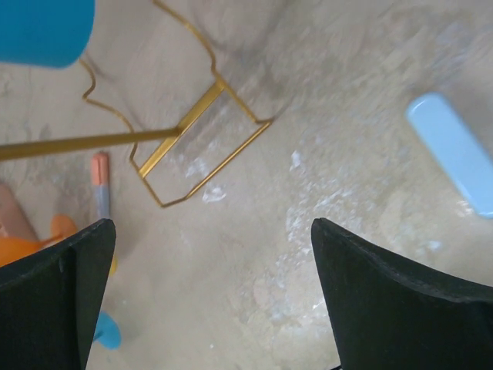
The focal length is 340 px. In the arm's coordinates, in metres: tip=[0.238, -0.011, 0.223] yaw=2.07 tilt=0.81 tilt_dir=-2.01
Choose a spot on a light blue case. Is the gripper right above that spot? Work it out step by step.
Light blue case: pixel (458, 152)
Going straight down, the gripper lands at: (331, 154)
Error right in the picture ≈ 0.099 m
Error up in the picture ≈ 0.017 m
Picture right, in the arm's axes = (cos(yaw), sin(yaw)) = (cos(2.07), sin(2.07)) = (-0.479, 0.878)
Picture up, in the arm's axes = (-sin(yaw), cos(yaw)) = (-0.878, -0.479)
Move = error right · picture right + error up · picture up = 0.099 · (-0.479, 0.878) + 0.017 · (-0.878, -0.479) = (-0.062, 0.079) m
Target = tip + move = (0.238, -0.011) + (-0.062, 0.079) = (0.176, 0.068) m
Distance to move = √((-0.062)² + 0.079²) = 0.100 m
Lined up (within 0.02 m)? 0.100 ≥ 0.02, so no
